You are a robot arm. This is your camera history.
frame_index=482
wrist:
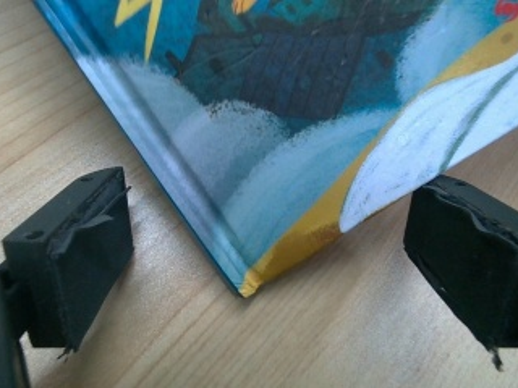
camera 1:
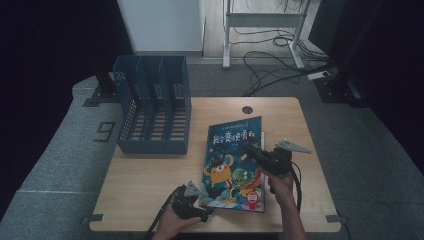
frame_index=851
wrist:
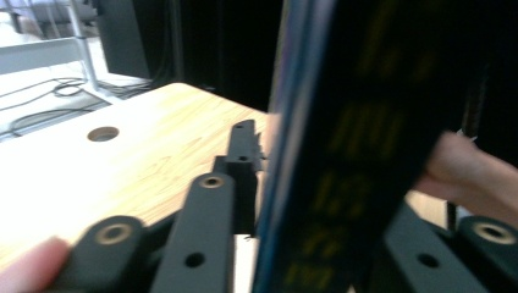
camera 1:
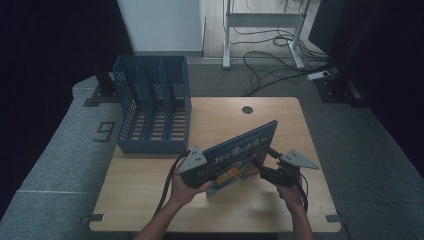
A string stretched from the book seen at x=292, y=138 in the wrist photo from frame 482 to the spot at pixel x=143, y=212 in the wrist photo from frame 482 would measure 5 centimetres.
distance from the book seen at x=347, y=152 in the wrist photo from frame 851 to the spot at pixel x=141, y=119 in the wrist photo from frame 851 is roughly 51 centimetres
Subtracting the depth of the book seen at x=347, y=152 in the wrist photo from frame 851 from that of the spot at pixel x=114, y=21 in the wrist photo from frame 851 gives 160 centimetres.
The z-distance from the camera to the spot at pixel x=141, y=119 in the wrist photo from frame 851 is 50 centimetres.
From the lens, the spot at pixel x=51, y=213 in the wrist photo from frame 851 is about 31 centimetres away.
